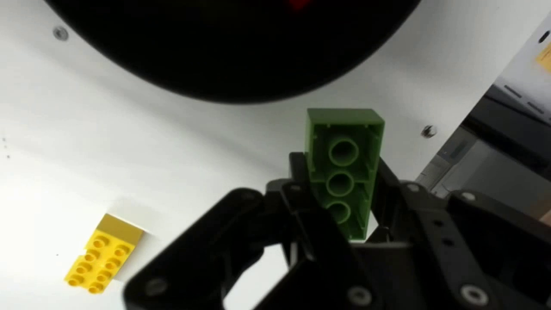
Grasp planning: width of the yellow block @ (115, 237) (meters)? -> 0.030 m
